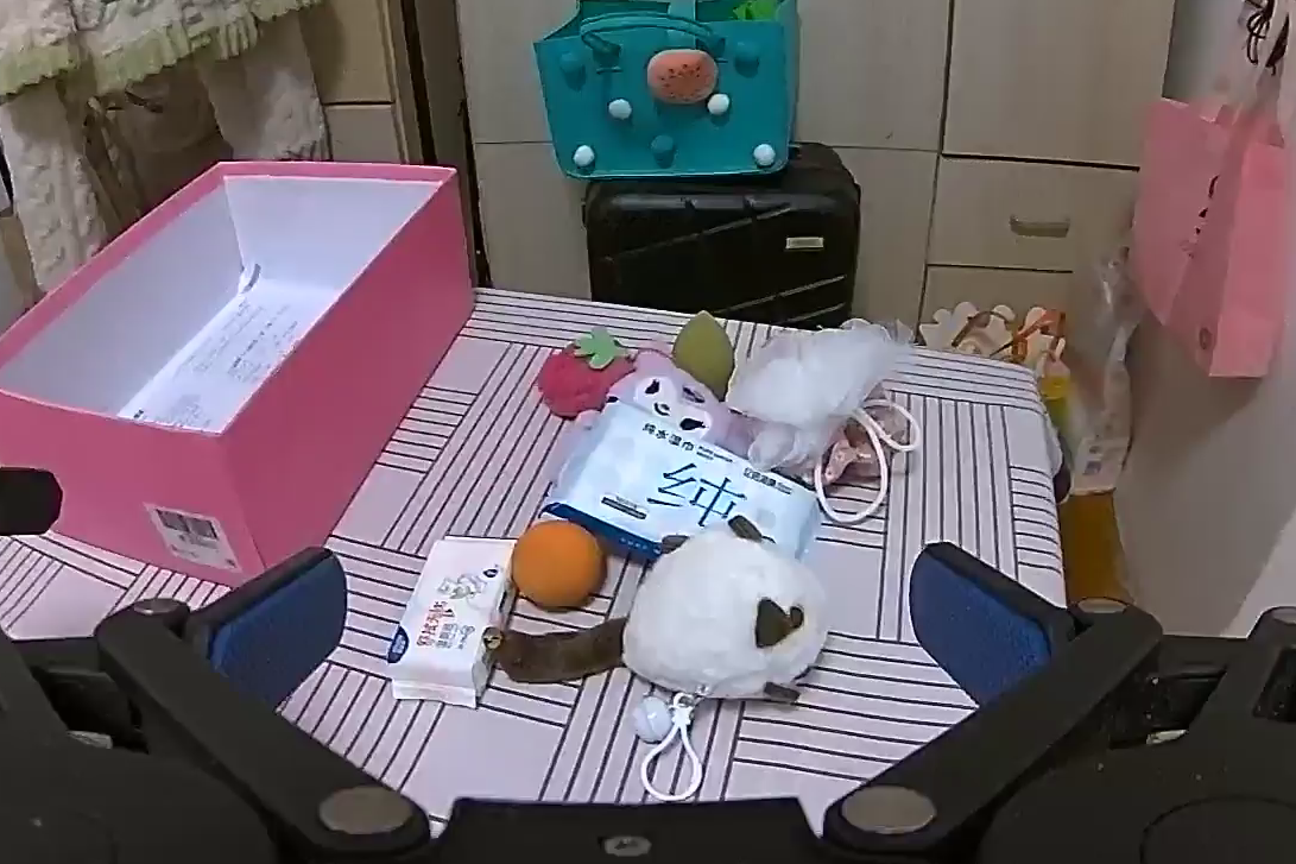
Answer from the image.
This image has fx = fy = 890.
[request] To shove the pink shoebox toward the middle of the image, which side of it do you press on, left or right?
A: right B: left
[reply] B
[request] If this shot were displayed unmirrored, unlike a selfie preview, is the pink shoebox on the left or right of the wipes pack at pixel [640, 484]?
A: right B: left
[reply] B
